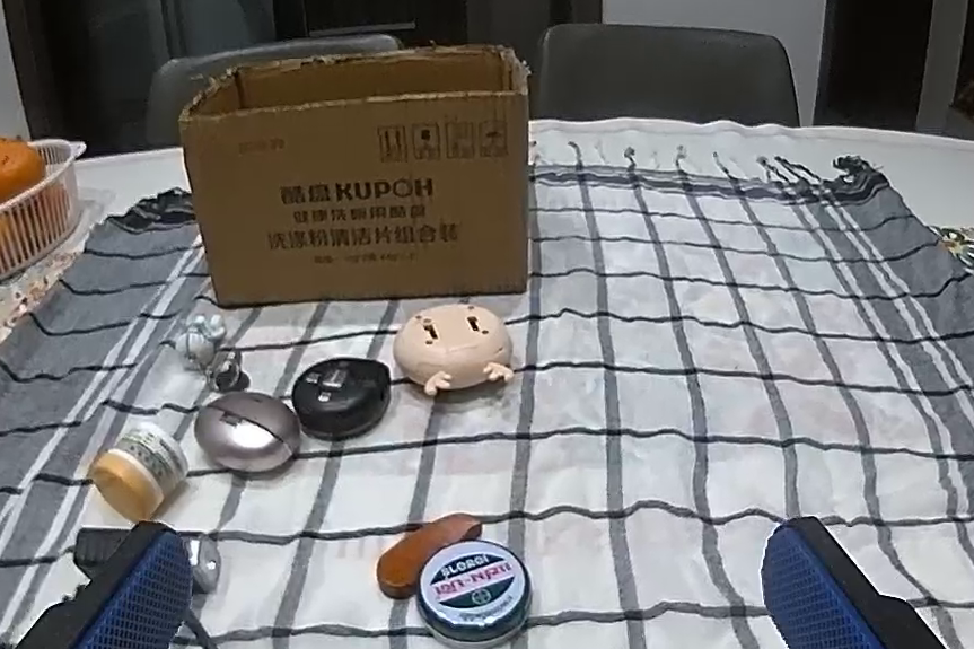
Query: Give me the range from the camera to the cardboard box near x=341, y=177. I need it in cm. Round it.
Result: roughly 44 cm
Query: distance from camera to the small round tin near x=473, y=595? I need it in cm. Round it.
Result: roughly 28 cm
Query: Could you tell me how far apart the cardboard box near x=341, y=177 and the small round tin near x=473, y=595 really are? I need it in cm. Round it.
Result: roughly 28 cm
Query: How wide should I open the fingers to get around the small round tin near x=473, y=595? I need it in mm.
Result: roughly 48 mm
